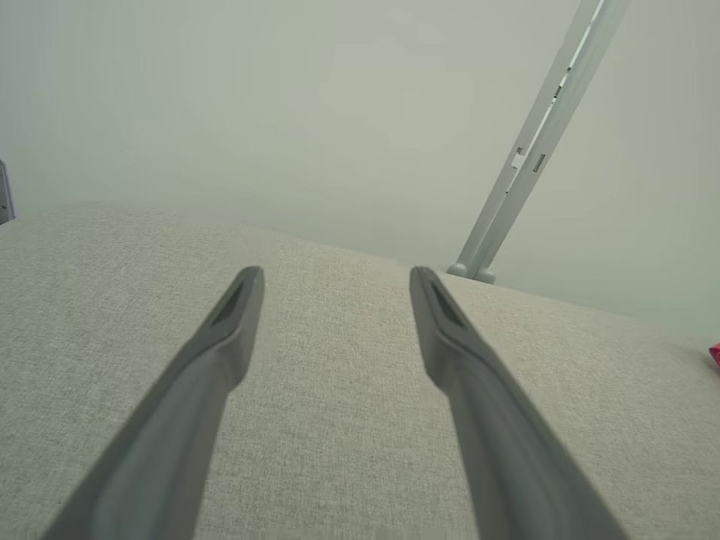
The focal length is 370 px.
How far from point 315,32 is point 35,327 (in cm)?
56.9

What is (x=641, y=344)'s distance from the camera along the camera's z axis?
456 millimetres

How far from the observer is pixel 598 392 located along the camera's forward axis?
0.334 m

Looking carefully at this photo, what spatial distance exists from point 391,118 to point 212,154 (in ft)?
1.114

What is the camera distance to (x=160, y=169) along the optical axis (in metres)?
0.670

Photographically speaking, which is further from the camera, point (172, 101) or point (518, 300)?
point (172, 101)

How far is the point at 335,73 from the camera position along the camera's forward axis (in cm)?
60.2

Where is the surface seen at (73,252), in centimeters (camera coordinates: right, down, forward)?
(-25.5, -1.6, 29.8)

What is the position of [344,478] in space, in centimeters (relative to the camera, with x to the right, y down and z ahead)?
(-0.8, 11.6, 20.5)

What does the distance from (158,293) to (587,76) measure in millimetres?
735

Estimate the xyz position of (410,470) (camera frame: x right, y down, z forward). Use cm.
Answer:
(3.0, 11.8, 22.1)

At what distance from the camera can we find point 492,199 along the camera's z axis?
0.739m

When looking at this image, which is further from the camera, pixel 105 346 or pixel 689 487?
pixel 689 487

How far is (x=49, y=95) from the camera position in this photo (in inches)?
23.01

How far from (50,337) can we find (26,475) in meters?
0.095

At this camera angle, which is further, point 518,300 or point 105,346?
point 518,300

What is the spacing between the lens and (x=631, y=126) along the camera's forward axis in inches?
26.70

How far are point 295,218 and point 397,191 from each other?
0.694 ft

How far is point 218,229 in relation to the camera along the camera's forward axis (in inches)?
15.81

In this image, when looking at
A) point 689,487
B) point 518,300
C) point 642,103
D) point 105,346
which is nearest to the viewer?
point 105,346

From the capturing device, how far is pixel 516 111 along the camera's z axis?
2.144 feet

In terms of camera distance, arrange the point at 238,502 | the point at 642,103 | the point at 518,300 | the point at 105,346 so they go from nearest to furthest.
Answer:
the point at 238,502 → the point at 105,346 → the point at 518,300 → the point at 642,103

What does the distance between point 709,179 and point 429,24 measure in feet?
2.046
